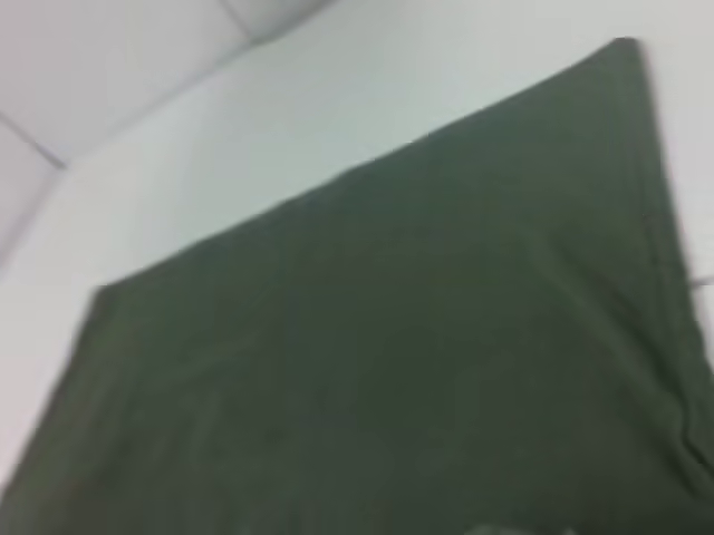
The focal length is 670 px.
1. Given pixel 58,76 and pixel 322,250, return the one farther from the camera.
Pixel 58,76 is farther.
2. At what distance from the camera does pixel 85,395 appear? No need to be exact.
23 inches.
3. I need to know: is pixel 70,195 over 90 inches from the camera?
No.
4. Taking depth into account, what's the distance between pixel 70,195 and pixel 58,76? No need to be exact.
Around 7 inches.
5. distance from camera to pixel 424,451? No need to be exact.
It's roughly 13 inches from the lens.
